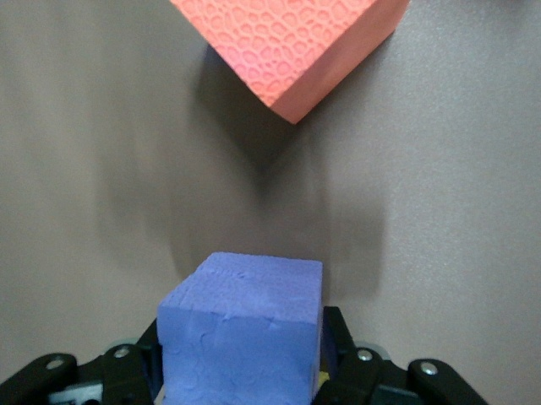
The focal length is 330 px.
Robot: what's my move to the small matte purple foam cube located at (239,326) in my own frame, on all axes?
1 millimetre left; 24 millimetres up; 48 millimetres back
How much should the hand move in the plane at right angles to the fingers to point right at the pink block located at (292,50)?
16 millimetres right; 112 millimetres up
Tell me the distance from the viewpoint to the pink block located at (292,50).
91 millimetres
